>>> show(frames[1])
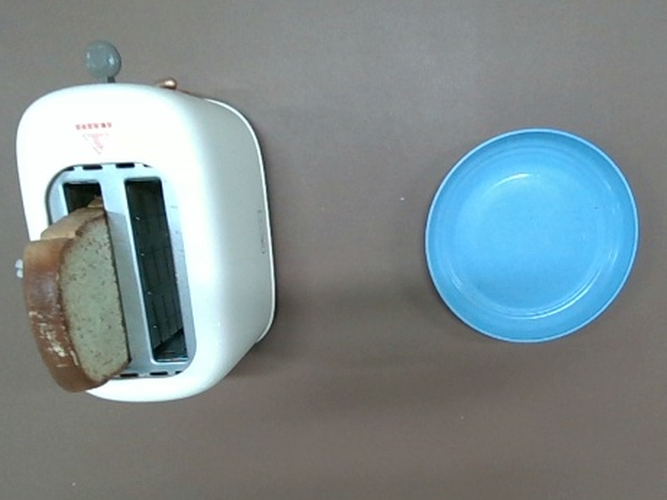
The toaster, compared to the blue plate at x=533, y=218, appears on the left side in the image.
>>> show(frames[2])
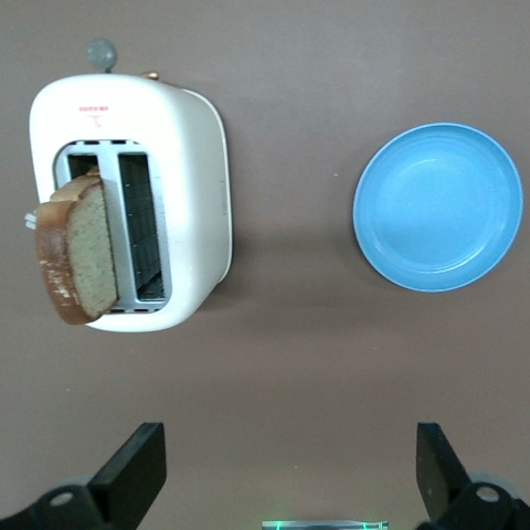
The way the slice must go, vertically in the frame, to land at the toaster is up.
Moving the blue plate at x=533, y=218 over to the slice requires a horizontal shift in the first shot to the left.
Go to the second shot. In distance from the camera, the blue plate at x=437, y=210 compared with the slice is farther.
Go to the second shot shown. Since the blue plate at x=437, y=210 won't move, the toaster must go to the right in the image to meet it.
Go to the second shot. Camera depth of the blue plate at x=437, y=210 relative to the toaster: farther.
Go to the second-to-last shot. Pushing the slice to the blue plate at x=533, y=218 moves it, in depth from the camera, farther
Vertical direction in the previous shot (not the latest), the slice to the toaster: up.
